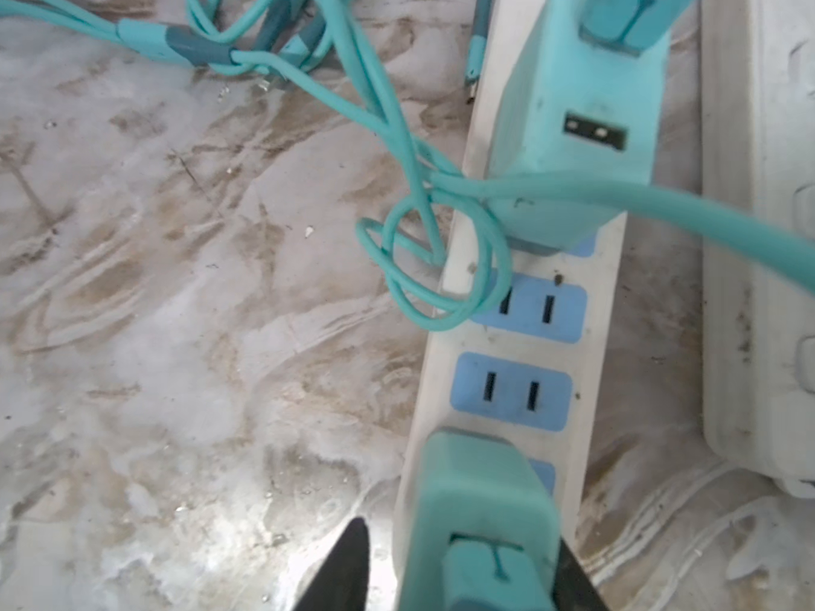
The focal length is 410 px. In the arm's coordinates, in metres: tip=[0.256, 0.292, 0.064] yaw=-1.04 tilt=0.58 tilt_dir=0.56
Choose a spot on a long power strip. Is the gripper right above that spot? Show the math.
Long power strip: at (512, 369)
Where the gripper would land: (451, 539)
Gap right in the image ≈ 0.017 m
Gap up in the image ≈ 0.037 m
Image right, in the arm's axes = (cos(yaw), sin(yaw)) = (cos(-1.04), sin(-1.04)) = (0.506, -0.862)
Image up, in the arm's axes = (-sin(yaw), cos(yaw)) = (0.862, 0.506)
Move = gap right × image right + gap up × image up = 0.017 × (0.506, -0.862) + 0.037 × (0.862, 0.506) = (0.040, 0.004) m
Goal = tip + move = (0.256, 0.292) + (0.040, 0.004) = (0.296, 0.296) m
Distance to move = √(0.040² + 0.004²) = 0.040 m
Lined up (within 0.02 m)? 0.040 ≥ 0.02, so no
